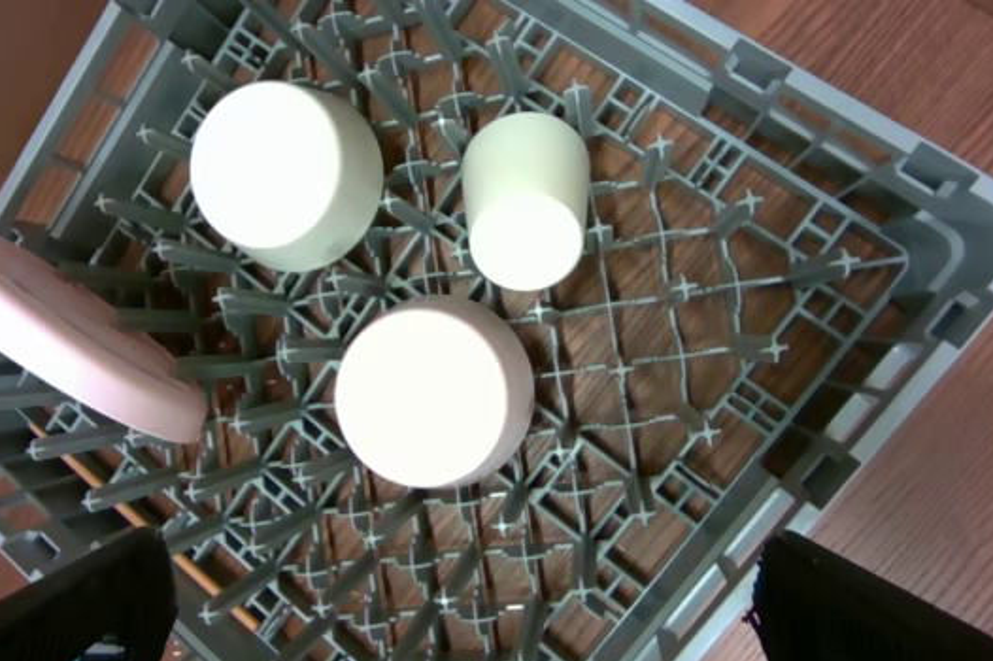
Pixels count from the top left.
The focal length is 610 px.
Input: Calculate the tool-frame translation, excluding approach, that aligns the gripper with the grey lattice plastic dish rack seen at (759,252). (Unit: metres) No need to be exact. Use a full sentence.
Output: It's 0.18 metres right and 0.04 metres down in the gripper's frame.
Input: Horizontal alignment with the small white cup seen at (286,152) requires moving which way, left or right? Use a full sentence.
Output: To grasp the small white cup seen at (286,152), the jaws have to slide left.
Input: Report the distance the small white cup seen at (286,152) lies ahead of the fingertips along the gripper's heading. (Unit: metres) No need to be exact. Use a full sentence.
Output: Along where the gripper points, the separation between its tips and the small white cup seen at (286,152) is 0.29 metres.
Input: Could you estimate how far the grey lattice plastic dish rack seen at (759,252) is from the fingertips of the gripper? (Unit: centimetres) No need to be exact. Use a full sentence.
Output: Measured from the fingertips, the grey lattice plastic dish rack seen at (759,252) is 35 centimetres away.
